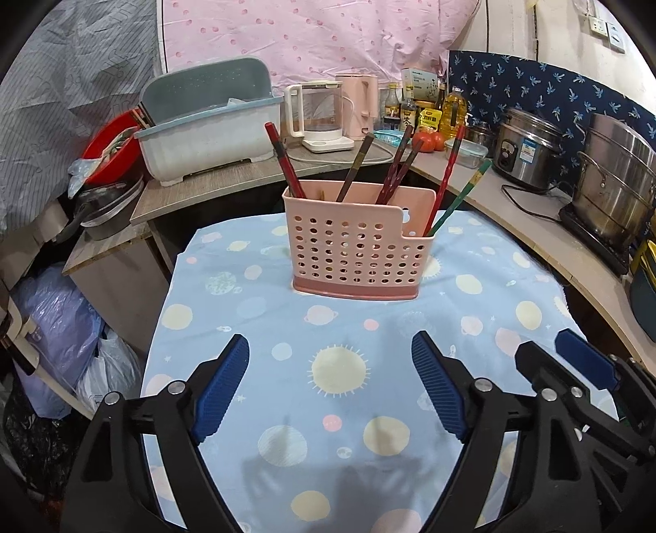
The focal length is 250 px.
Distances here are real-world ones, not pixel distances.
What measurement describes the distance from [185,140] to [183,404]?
0.633 metres

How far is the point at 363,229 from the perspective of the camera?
11.17 inches

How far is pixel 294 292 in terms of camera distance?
362mm

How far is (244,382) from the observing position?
0.255 m

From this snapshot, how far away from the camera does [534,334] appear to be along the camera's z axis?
0.917 ft

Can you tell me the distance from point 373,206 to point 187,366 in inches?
11.49

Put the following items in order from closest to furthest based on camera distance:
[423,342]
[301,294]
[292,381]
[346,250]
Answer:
[423,342] < [292,381] < [346,250] < [301,294]

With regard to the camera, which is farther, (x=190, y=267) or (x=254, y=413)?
(x=190, y=267)

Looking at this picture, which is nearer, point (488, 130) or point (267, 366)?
point (267, 366)

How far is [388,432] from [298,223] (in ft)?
0.835

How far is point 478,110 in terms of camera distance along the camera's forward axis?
0.908 metres

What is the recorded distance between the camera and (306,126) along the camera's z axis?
71.4 cm

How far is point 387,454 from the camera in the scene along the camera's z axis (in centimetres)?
19.3

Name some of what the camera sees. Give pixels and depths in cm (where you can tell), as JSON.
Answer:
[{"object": "grey dish rack", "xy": [209, 127], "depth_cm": 50.0}, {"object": "steel pot", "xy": [619, 181]}, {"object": "blue planet-print cloth", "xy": [340, 369], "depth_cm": 27.1}, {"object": "glass kettle", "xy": [320, 119]}, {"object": "pink kettle", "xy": [361, 103], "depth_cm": 70.8}, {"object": "rice cooker", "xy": [529, 152], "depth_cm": 55.1}]

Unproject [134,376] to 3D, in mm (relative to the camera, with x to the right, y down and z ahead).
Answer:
(-716, 409, 659)

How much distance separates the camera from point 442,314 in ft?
1.068

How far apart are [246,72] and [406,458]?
92.3cm

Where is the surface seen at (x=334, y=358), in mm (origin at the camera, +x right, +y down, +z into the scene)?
(7, 108, 282)
